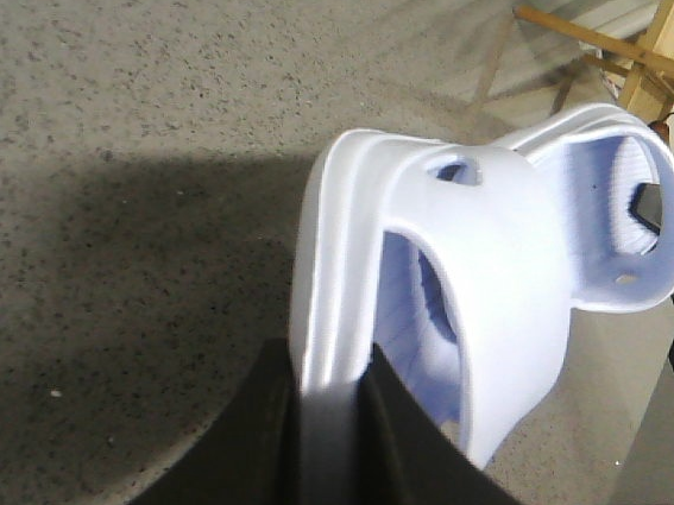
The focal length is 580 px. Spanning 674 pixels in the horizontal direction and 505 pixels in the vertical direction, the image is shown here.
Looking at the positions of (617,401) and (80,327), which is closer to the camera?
(80,327)

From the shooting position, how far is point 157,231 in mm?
235

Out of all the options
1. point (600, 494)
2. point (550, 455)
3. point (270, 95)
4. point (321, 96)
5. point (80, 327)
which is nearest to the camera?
point (80, 327)

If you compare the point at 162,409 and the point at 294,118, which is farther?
the point at 294,118

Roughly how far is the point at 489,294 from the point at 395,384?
54 millimetres

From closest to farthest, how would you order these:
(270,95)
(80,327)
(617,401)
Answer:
(80,327) < (270,95) < (617,401)

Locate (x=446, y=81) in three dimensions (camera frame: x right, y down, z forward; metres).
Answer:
(0.106, -0.166, 0.564)

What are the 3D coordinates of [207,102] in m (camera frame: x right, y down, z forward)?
(-0.063, -0.073, 0.280)

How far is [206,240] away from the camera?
0.255 meters

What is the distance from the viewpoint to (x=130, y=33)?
0.252 meters

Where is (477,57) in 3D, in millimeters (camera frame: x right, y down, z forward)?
(162, -225, 672)

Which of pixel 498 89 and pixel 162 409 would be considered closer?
pixel 162 409

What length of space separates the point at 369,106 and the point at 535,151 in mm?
191

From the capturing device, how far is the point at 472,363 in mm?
132

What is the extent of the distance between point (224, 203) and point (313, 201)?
6.04 inches

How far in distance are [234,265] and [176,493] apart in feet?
0.662

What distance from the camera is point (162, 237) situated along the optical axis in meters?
0.236

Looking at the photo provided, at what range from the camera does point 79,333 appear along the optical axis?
0.649 ft

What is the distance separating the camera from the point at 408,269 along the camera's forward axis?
16.5 centimetres

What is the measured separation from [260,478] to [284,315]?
0.212 meters

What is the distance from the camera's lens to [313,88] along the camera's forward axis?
362mm

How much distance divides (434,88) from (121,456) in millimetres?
430

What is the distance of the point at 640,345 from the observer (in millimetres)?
891
